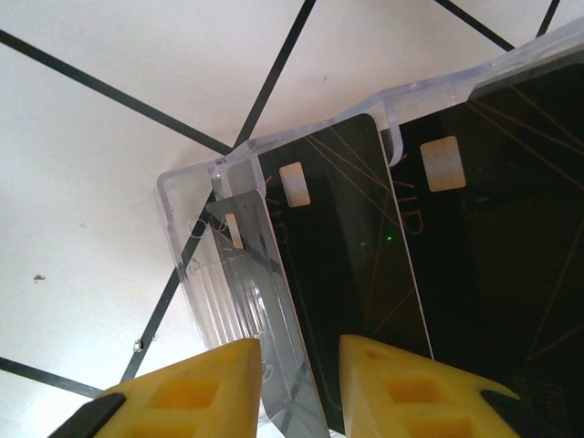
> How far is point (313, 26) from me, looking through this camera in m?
roughly 0.141 m
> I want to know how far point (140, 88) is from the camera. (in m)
roughly 0.128 m
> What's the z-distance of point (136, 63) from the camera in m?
roughly 0.127 m
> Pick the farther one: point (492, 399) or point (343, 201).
point (343, 201)
